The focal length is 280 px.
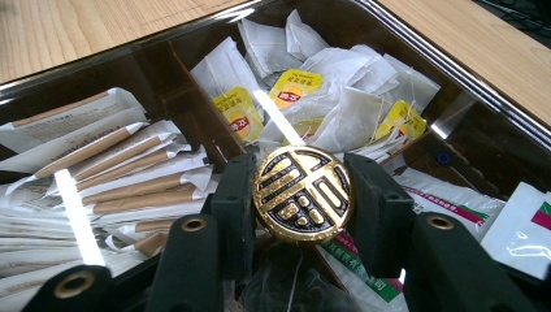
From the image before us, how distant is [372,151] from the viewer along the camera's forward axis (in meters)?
0.136

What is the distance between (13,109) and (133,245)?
94 millimetres

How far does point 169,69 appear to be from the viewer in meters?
0.171

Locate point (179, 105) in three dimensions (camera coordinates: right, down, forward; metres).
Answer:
(-0.065, -0.034, 0.192)

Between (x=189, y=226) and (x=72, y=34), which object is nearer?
(x=189, y=226)

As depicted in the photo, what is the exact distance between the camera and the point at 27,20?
0.823ft

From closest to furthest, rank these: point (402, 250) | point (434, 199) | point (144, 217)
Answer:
1. point (402, 250)
2. point (144, 217)
3. point (434, 199)

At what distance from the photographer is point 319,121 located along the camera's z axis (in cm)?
14.6

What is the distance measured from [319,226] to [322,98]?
87 mm

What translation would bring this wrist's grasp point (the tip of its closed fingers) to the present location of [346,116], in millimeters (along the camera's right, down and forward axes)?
(29, -27, 37)

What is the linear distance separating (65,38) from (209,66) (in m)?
0.163

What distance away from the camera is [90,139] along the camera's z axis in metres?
0.143

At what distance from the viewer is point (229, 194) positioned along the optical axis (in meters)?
0.075

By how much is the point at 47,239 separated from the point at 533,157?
22.5cm

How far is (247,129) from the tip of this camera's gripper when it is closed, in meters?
0.059

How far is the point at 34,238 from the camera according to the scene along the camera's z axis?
0.352 feet

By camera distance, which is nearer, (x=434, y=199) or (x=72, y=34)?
(x=434, y=199)

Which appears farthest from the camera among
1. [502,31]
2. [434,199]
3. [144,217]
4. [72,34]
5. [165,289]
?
[502,31]

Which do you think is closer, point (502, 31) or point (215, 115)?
point (215, 115)

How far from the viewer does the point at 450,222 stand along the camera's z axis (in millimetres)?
67

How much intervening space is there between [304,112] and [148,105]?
0.335 feet

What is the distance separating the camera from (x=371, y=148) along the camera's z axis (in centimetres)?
13.7

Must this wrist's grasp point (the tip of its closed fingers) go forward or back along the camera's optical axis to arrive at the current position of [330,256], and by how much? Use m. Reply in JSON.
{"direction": "forward", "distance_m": 0.021}

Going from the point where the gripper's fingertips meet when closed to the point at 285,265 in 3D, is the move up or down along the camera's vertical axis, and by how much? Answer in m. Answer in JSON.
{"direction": "down", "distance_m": 0.036}

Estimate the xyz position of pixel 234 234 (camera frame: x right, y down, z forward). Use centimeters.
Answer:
(-1.0, 2.0, 7.2)

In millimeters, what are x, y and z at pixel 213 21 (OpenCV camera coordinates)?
(-37, -81, 169)

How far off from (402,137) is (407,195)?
72 mm
